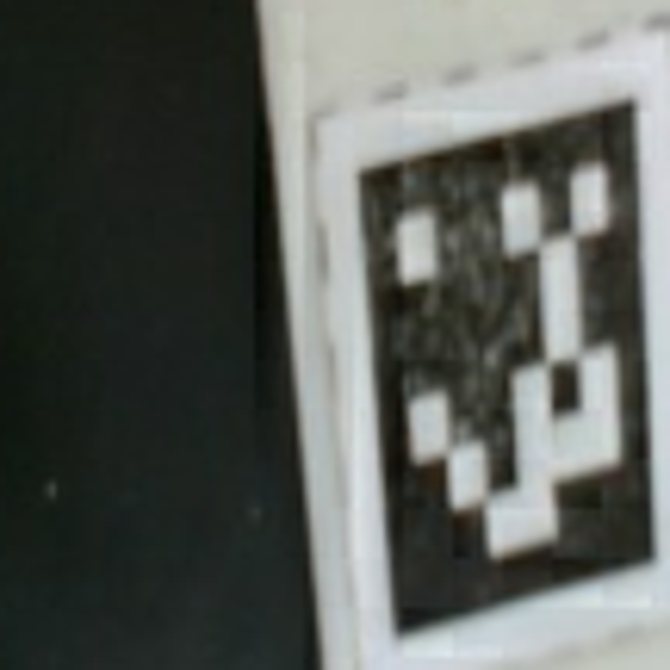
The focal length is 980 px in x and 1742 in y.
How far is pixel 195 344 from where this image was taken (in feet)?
0.321

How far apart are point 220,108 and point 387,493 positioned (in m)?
0.034

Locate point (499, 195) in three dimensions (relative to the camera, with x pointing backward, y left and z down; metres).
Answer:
(-0.067, -0.011, -0.005)

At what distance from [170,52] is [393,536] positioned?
0.125 feet

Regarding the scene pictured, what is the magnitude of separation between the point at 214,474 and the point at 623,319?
1.80 inches

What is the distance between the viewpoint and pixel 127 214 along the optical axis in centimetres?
9.6

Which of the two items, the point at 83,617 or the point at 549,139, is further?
the point at 83,617

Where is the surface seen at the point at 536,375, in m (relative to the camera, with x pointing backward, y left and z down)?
(-0.069, -0.014, 0.002)

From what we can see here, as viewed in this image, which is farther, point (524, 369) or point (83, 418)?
point (83, 418)

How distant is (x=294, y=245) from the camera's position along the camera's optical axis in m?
0.068

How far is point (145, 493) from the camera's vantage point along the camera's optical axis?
0.100 m

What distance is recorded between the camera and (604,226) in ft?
0.223

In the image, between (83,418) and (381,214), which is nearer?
(381,214)

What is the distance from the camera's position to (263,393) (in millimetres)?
99

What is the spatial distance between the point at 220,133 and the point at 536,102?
0.124 ft

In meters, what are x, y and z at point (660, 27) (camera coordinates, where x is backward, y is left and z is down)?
(-0.066, -0.023, -0.012)

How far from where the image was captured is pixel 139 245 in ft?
0.315

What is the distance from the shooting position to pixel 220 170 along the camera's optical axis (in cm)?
9.5

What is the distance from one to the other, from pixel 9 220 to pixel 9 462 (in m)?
0.013

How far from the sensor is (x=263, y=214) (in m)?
0.096
